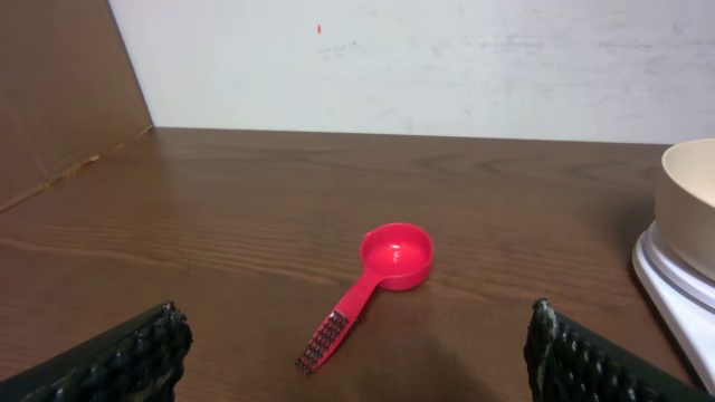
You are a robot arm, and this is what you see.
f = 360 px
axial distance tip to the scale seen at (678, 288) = 6 inches
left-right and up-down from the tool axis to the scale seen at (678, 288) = 9 inches right / 4 inches down
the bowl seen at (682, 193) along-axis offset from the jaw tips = 6 inches
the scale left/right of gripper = Right
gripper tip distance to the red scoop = 10 inches
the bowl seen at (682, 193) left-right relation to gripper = Right
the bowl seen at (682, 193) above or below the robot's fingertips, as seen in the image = Above
